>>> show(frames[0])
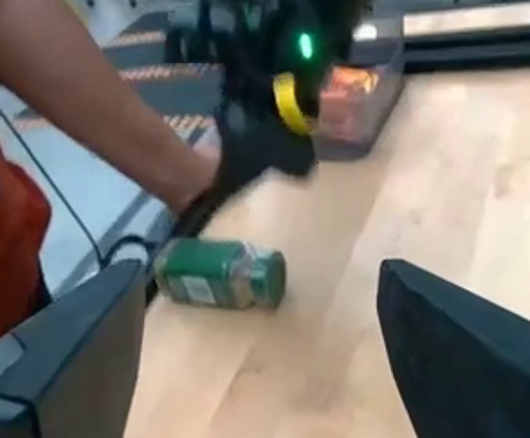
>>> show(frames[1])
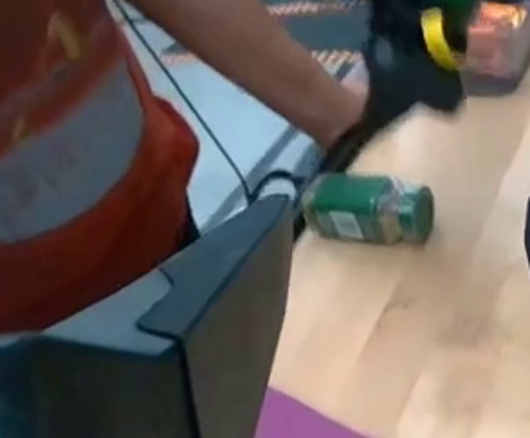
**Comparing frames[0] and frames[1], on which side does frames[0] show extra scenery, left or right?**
right

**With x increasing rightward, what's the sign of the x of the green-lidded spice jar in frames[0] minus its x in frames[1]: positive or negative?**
negative

